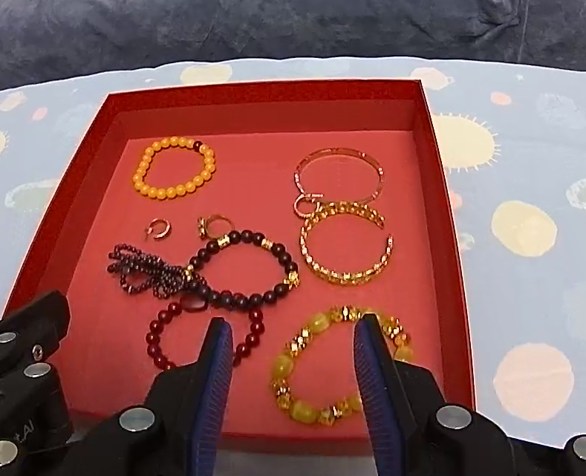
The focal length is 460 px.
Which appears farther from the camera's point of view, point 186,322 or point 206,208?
point 206,208

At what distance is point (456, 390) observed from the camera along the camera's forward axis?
0.196 meters

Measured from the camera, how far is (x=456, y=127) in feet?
1.118

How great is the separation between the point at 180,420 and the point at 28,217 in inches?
12.34

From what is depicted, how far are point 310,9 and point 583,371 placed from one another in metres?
0.724

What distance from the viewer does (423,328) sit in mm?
243

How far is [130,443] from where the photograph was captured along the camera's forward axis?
0.071 meters

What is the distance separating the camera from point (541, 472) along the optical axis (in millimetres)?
68

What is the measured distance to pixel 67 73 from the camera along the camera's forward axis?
835 mm

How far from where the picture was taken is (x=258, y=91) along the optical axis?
0.321m

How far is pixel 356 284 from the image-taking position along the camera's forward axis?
264 millimetres

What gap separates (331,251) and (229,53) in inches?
25.59

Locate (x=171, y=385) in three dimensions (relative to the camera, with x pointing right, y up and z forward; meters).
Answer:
(-0.026, -0.032, 0.093)

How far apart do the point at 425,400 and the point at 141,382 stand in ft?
0.638

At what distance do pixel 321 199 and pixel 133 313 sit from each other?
0.464ft

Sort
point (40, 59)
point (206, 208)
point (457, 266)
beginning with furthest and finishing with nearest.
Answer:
point (40, 59), point (206, 208), point (457, 266)

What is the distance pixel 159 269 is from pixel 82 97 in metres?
0.258

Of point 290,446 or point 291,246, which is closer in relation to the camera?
point 290,446

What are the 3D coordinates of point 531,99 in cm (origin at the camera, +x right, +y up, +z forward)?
(21.2, 12.1, 35.8)

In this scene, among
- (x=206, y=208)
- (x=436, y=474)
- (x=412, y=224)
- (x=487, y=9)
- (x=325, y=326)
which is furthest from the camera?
(x=487, y=9)

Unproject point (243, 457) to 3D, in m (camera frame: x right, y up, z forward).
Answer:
(-0.025, -0.110, 0.212)

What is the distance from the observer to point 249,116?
340mm

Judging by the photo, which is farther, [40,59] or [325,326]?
[40,59]
